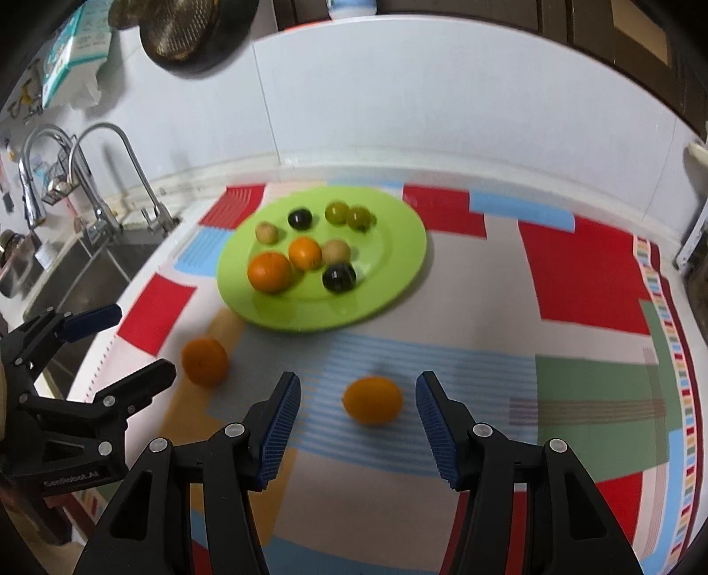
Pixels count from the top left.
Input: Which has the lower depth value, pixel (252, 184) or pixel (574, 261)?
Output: Of the two, pixel (252, 184) and pixel (574, 261), the one nearest the camera is pixel (574, 261).
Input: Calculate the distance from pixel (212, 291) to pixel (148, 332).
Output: The distance separating pixel (212, 291) and pixel (148, 332) is roughly 9.2 centimeters.
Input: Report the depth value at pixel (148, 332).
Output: Looking through the camera, pixel (148, 332) is about 23.5 centimeters away.
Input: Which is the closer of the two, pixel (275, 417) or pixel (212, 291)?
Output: Of pixel (275, 417) and pixel (212, 291), nearest the camera position is pixel (275, 417).
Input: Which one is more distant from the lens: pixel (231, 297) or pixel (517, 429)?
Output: When pixel (231, 297) and pixel (517, 429) are compared by camera distance, the farther is pixel (231, 297).
